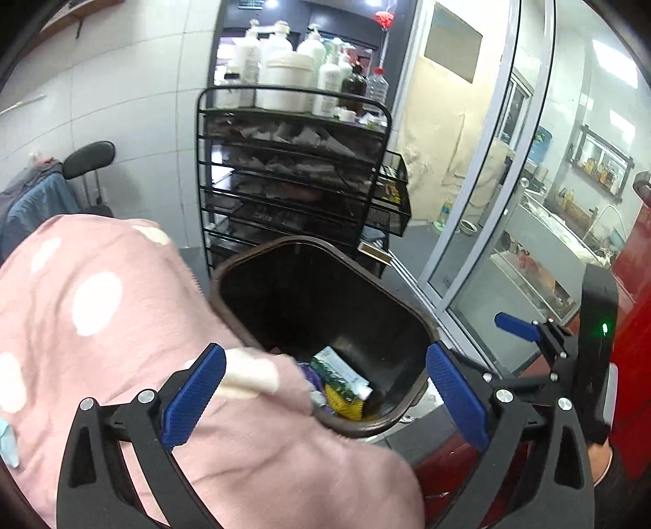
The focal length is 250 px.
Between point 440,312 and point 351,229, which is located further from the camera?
point 440,312

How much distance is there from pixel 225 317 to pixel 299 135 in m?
0.424

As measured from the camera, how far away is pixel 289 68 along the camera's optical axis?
41.2 centimetres

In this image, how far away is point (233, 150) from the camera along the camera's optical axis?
0.555 m

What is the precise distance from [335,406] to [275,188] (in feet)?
1.744

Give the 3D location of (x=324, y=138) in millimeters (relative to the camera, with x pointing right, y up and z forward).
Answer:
(-5, 290, 483)

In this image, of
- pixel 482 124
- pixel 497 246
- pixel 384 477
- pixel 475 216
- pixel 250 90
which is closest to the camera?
pixel 384 477

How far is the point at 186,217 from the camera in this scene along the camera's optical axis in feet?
3.809

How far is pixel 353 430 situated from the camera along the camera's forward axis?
0.194 metres

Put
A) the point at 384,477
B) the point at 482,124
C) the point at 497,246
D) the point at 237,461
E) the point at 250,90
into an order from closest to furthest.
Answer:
the point at 237,461, the point at 384,477, the point at 250,90, the point at 497,246, the point at 482,124

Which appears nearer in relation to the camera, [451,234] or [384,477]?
[384,477]

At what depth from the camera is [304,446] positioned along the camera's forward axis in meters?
0.138

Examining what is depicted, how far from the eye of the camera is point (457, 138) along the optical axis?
1.437 m

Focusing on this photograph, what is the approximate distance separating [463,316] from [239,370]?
1.217 meters

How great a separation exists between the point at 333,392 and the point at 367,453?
296 millimetres

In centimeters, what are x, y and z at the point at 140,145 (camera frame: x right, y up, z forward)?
(-86.0, 59.0, 80.2)

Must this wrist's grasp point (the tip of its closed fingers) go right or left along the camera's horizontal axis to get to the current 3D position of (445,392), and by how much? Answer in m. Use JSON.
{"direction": "right", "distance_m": 0.050}

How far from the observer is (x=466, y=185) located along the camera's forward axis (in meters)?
0.926

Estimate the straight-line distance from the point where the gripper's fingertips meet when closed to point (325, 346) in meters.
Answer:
0.399

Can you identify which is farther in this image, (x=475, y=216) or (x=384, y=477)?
(x=475, y=216)

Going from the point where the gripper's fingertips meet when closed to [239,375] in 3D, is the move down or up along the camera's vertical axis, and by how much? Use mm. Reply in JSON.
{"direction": "down", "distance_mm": 38}

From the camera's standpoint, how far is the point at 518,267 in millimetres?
823

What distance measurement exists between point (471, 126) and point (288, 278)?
184.8 centimetres

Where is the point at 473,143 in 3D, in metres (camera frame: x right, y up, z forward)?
(1.139, 1.004, 1.508)

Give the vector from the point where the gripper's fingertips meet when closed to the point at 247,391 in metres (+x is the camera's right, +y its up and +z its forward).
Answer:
(-0.057, -0.051, 0.029)

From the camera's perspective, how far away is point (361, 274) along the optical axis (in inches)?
14.69

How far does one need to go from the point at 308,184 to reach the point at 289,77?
267 mm
